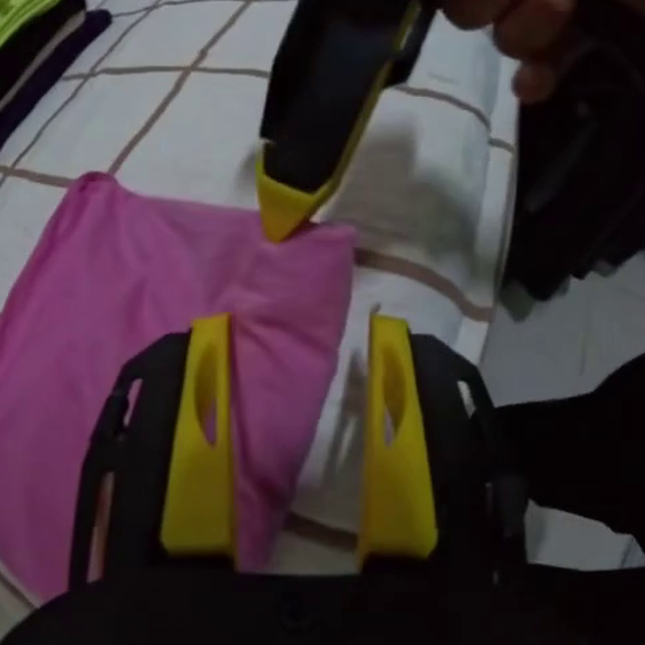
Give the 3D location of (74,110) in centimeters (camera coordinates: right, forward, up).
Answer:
(-33.9, 40.4, 30.1)

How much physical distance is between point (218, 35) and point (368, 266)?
15.97 inches

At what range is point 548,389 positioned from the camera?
3.250 ft

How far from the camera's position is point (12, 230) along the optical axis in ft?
1.126

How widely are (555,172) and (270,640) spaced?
774mm

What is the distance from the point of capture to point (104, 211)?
30.8cm

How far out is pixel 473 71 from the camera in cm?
35.1

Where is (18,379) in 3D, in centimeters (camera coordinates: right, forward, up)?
(-25.9, 25.3, -4.9)

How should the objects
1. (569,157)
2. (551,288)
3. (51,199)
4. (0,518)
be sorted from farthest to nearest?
(551,288), (569,157), (51,199), (0,518)

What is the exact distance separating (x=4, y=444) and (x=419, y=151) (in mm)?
437

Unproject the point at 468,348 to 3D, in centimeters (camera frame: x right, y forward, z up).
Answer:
(12.1, 30.1, -2.1)

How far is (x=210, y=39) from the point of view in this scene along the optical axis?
0.410m

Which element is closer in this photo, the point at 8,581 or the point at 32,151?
the point at 8,581

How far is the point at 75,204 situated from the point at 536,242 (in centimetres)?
87.3

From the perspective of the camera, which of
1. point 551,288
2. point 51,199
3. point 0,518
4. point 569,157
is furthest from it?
point 551,288

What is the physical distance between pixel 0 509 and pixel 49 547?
5.6cm

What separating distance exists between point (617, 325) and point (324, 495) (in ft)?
4.104

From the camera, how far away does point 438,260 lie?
0.966 ft

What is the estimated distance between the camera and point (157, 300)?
27.2 cm

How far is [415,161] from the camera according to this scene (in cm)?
31.5

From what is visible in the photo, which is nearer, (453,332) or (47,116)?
(453,332)

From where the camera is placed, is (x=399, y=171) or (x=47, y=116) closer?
(x=399, y=171)

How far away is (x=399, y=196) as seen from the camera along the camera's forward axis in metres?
0.306
